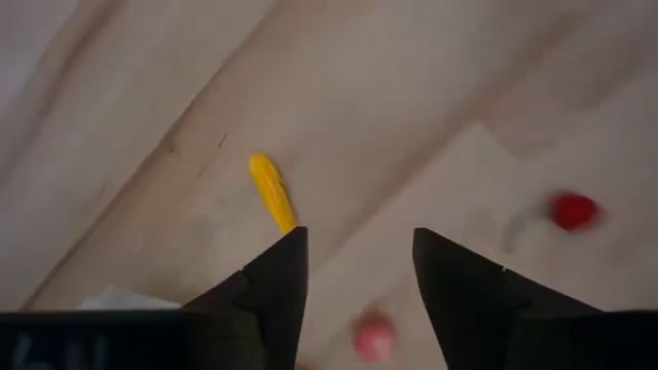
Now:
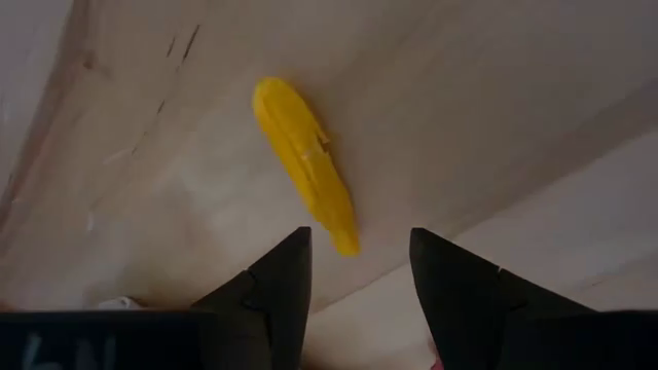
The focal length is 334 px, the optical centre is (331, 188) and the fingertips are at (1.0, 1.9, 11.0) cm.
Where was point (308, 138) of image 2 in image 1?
[274, 180]
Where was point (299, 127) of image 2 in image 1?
[270, 176]
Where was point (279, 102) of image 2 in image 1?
[262, 164]
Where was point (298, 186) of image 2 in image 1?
[270, 208]
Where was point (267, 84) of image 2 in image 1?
[256, 156]
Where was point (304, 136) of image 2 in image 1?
[272, 179]
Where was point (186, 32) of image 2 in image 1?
[222, 133]
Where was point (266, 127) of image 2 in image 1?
[255, 177]
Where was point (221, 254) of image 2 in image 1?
[218, 261]
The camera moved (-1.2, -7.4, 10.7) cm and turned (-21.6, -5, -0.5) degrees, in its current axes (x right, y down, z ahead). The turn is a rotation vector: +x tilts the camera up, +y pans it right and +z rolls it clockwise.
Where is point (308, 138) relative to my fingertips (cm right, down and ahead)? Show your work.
Match in image 1: (274, 180)
Lens distortion: small
Without the rotation = (274, 180) rotated by (21.6, 5, 0.5) degrees = (301, 47)
Shift in y = 47 - 138 = -91 px
Pixels from centre = 47 - 188 = -141 px
Depth = (focal length × move down - pixels from centre × move ahead) / shift = (334 × (-7.4) - (-141) × 10.7) / (-91) = (-2471.6 - (-1508.7)) / (-91) = -962.9 / (-91) = 10.6 cm
Right of the camera = (x - centre x) × depth / focal length = (308 - 331) × 10.6 / 334 = -0.7 cm
Down from the camera = (y - centre y) × depth / focal length = (138 - 188) × 10.6 / 334 = -1.6 cm
From the fingertips = (right, down, depth) - fingertips = (-0.7, -1.6, 10.6) - (1.0, 1.9, 11.0) = (-1.7, -3.5, -0.4) cm
Would the fingertips close on that exact spot? no
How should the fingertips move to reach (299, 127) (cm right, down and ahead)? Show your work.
Match in image 1: (270, 176)
Lens distortion: small
Without the rotation = (270, 176) rotated by (21.6, 5, 0.5) degrees = (297, 42)
Shift in y = 42 - 127 = -85 px
Pixels from centre = 42 - 188 = -146 px
Depth = (focal length × move down - pixels from centre × move ahead) / shift = (334 × (-7.4) - (-146) × 10.7) / (-85) = (-2471.6 - (-1562.2)) / (-85) = -909.4 / (-85) = 10.7 cm
Right of the camera = (x - centre x) × depth / focal length = (299 - 331) × 10.7 / 334 = -1.0 cm
Down from the camera = (y - centre y) × depth / focal length = (127 - 188) × 10.7 / 334 = -2.0 cm
From the fingertips = (right, down, depth) - fingertips = (-1.0, -2.0, 10.7) - (1.0, 1.9, 11.0) = (-2.0, -3.9, -0.3) cm
Would the fingertips close on that exact spot? no
